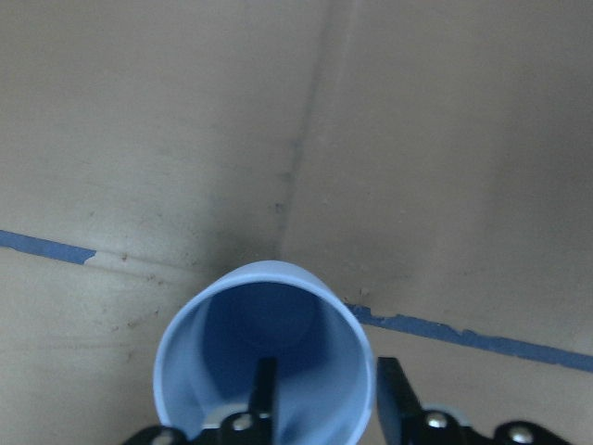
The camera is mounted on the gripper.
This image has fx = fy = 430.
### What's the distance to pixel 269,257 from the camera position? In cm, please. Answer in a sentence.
It's 25.5 cm away.

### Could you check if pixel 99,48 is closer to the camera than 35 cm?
Yes.

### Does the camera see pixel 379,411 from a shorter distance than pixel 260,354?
Yes.

